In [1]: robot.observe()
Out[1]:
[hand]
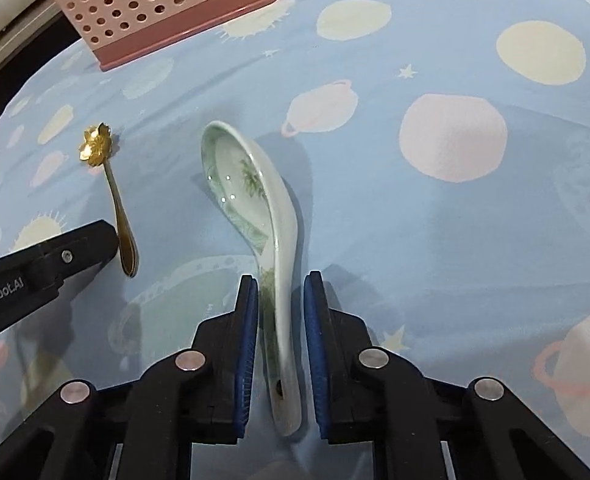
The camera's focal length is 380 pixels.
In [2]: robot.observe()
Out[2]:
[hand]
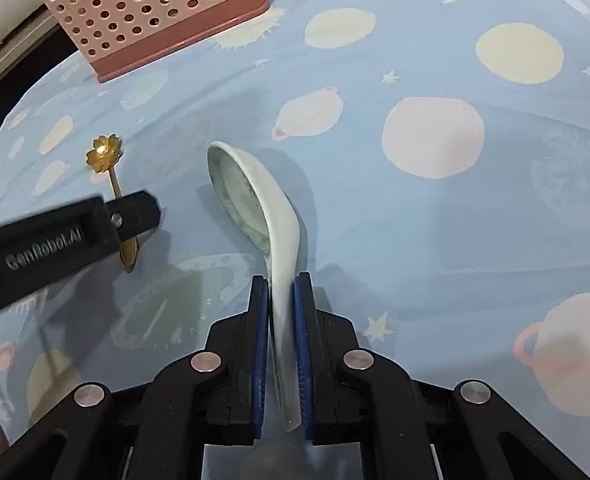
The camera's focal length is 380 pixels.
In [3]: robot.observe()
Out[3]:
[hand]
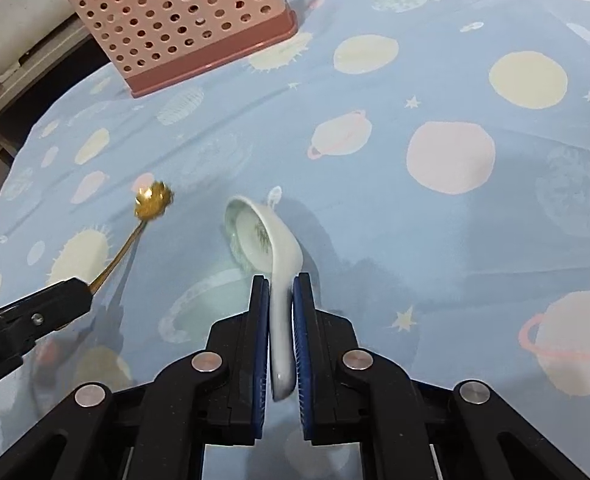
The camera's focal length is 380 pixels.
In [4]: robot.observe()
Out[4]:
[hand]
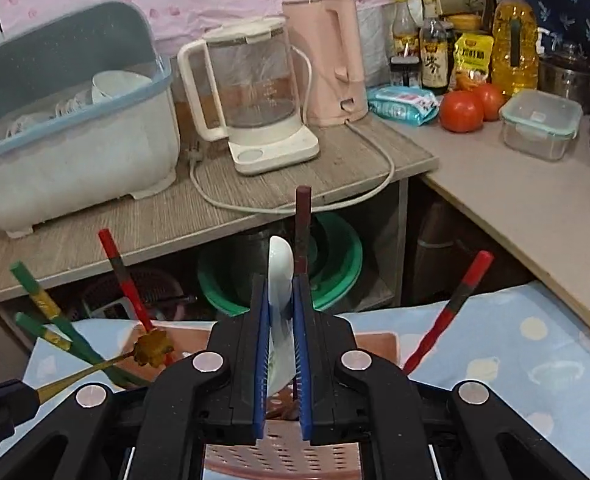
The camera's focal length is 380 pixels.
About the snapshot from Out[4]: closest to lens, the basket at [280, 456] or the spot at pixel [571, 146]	The basket at [280, 456].
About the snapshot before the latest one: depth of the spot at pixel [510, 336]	0.123 meters.
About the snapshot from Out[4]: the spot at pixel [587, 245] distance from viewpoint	0.388 meters.
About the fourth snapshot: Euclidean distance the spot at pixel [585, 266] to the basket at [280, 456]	0.401 meters.
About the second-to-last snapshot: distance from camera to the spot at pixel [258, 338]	0.090 meters.
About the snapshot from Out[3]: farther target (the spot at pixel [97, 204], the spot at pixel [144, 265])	The spot at pixel [97, 204].
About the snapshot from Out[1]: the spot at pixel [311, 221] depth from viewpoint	0.145 meters.
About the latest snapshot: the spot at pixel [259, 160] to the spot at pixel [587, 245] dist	0.493 meters.
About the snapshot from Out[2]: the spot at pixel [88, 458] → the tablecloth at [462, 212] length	0.137 meters.
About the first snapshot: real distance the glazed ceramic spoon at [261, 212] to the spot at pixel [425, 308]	0.073 meters.
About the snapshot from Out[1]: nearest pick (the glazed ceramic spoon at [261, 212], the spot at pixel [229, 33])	The glazed ceramic spoon at [261, 212].
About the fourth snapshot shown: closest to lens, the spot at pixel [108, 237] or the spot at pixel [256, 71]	The spot at pixel [108, 237].
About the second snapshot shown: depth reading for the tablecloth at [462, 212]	0.132 meters.
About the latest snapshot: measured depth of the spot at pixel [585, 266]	0.364 meters.
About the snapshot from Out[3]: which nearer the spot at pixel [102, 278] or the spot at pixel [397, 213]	The spot at pixel [397, 213].
